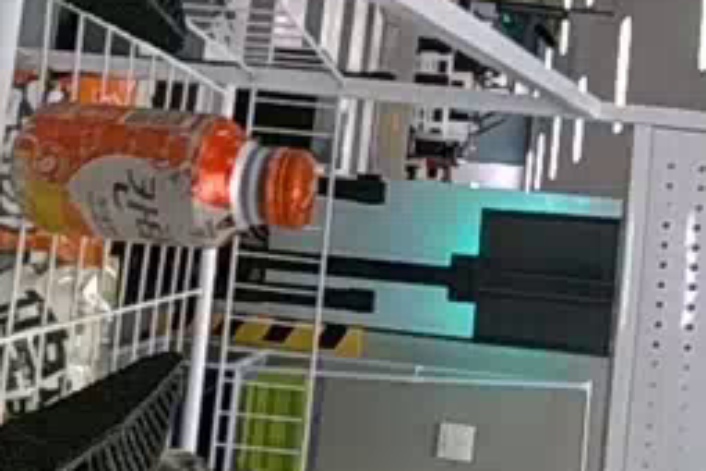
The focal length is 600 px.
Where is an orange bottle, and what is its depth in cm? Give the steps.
Position in the image: (137, 175)
Edge pixels: (16, 164), (313, 190)
Apparent span = sqrt((313 - 16)^2 + (190 - 164)^2) = 298 px
True span: about 13.6 cm
Depth = focal length * true span / apparent span = 600 * 13.6 / 298 = 27.4 cm
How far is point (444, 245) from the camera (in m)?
2.203
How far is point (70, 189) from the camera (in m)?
0.264
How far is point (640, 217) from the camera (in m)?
0.484
